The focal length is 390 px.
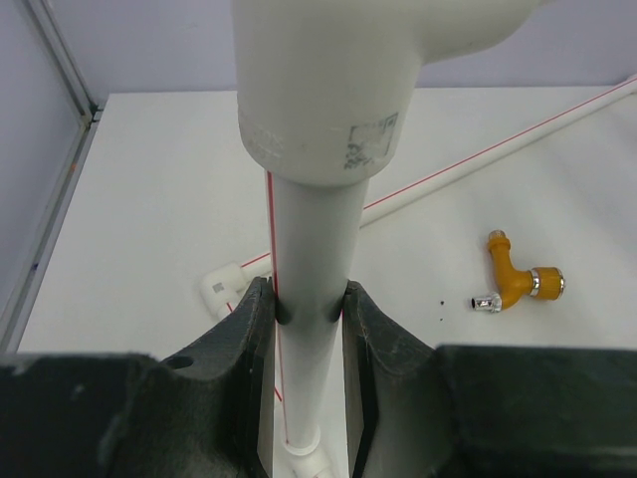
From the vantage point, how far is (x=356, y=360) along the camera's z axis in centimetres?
8.4

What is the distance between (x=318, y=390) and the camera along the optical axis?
18.9 centimetres

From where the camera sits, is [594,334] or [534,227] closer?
[594,334]

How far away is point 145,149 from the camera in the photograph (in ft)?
1.89

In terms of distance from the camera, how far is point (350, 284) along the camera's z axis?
5.34 inches

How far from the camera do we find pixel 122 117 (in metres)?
0.62

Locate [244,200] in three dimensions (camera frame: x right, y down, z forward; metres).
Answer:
(-0.101, -0.055, 0.527)

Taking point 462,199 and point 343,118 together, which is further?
point 462,199

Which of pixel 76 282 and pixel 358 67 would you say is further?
pixel 76 282

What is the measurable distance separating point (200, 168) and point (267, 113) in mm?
524

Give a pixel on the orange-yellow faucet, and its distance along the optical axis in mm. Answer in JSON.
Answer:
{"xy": [514, 283], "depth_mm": 445}

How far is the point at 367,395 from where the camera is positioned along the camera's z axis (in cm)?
7.0

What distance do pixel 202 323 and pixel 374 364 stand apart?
0.38 metres

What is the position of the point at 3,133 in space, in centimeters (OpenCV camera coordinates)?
(-39.4, -13.4, 48.2)

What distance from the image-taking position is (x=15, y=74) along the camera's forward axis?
50.7 centimetres

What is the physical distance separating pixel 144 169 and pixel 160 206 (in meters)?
0.08

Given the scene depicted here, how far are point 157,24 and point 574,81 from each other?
29.46 inches

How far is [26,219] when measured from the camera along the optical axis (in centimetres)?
51.6
